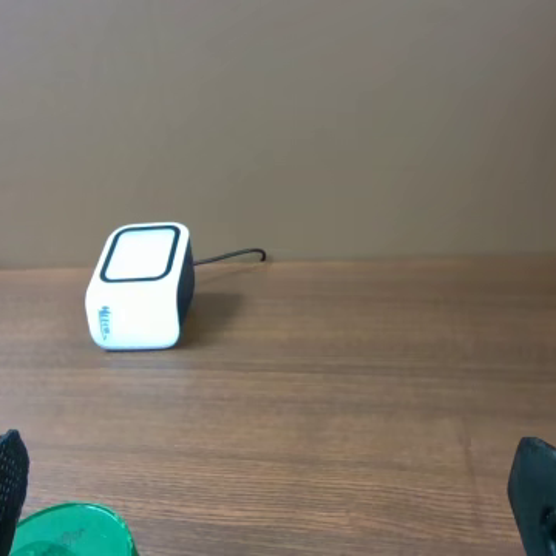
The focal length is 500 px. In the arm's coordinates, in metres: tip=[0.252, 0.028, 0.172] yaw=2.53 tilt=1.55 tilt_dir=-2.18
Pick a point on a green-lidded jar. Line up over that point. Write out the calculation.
Green-lidded jar: pixel (73, 530)
Where the gripper would land: below the picture
Gap right in the picture ≈ -0.092 m
Gap up in the picture ≈ 0.071 m
Picture right, in the arm's axes = (cos(yaw), sin(yaw)) = (cos(2.53), sin(2.53)) = (-0.819, 0.574)
Picture up, in the arm's axes = (-sin(yaw), cos(yaw)) = (-0.574, -0.819)
Move = gap right × picture right + gap up × picture up = -0.092 × (-0.819, 0.574) + 0.071 × (-0.574, -0.819) = (0.035, -0.111) m
Goal = tip + move = (0.252, 0.028) + (0.035, -0.111) = (0.287, -0.083) m
Length of the move = √(0.035² + (-0.111)²) = 0.116 m
Lined up before moving (within 0.02 m)? 0.116 ≥ 0.02, so no
